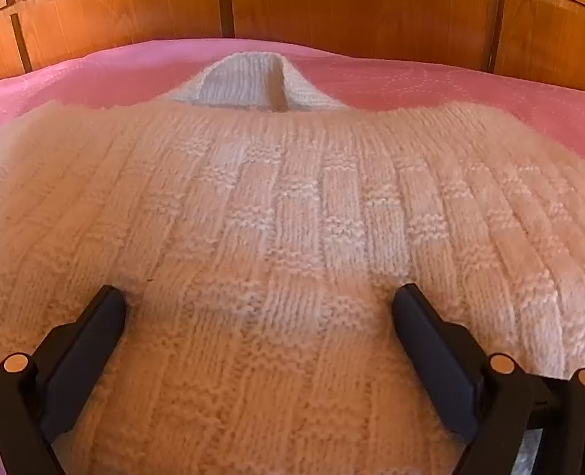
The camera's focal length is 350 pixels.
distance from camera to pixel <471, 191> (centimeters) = 15.4
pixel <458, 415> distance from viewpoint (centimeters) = 7.5
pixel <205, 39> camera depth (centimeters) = 43.6
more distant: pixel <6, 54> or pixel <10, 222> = pixel <6, 54>
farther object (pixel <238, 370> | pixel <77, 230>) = pixel <77, 230>
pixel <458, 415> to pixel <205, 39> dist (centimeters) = 51.1
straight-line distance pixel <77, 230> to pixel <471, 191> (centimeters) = 18.0
